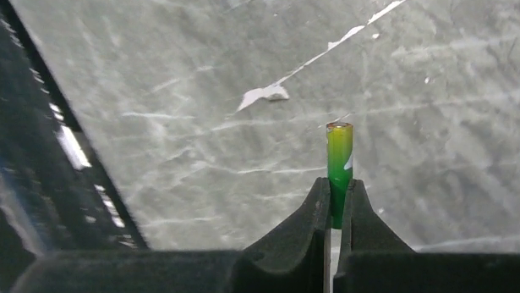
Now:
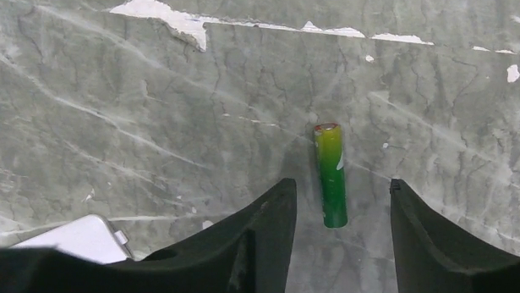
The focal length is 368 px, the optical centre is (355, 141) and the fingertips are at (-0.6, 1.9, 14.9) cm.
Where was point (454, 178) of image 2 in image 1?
[498, 68]
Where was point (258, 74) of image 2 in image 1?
[322, 91]
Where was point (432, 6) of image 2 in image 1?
out of view
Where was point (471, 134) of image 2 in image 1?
[483, 30]
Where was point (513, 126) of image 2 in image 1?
[513, 1]
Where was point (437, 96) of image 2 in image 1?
[437, 24]
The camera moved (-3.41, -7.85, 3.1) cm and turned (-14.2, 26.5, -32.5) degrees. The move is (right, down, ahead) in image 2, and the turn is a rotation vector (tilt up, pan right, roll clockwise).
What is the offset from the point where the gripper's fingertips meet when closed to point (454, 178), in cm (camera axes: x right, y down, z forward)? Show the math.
Match in image 1: (498, 68)
Lens distortion: small
Corrected for the turn = (498, 68) rotated by (14.2, -26.5, 32.5) degrees = (373, 23)
Shift in y = 23 - 178 = -155 px
Pixels from centre = 23 - 141 = -118 px
Depth = (focal length × move down - pixels from centre × move ahead) / shift = (368 × (-7.85) - (-118) × 3.1) / (-155) = (-2888.8 - (-365.8)) / (-155) = -2523 / (-155) = 16.3 cm
Right of the camera = (x - centre x) × depth / focal length = (454 - 355) × 16.3 / 368 = 4.4 cm
Down from the camera = (y - centre y) × depth / focal length = (178 - 141) × 16.3 / 368 = 1.6 cm
Offset = (right, down, depth) - fingertips = (4.4, 1.6, 16.3) - (-0.6, 1.9, 14.9) = (5.0, -0.3, 1.4) cm
Between the fingers? maybe
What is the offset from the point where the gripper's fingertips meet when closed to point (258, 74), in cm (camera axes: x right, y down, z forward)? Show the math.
Match in image 1: (322, 91)
Lens distortion: small
Corrected for the turn = (322, 91) rotated by (14.2, -26.5, 32.5) degrees = (201, -86)
Shift in y = -86 - 74 = -160 px
Pixels from centre = -86 - 141 = -227 px
Depth = (focal length × move down - pixels from centre × move ahead) / shift = (368 × (-7.85) - (-227) × 3.1) / (-160) = (-2888.8 - (-703.7)) / (-160) = -2185.1 / (-160) = 13.7 cm
Right of the camera = (x - centre x) × depth / focal length = (258 - 355) × 13.7 / 368 = -3.6 cm
Down from the camera = (y - centre y) × depth / focal length = (74 - 141) × 13.7 / 368 = -2.5 cm
Offset = (right, down, depth) - fingertips = (-3.6, -2.5, 13.7) - (-0.6, 1.9, 14.9) = (-3.0, -4.4, -1.2) cm
Between the fingers? no
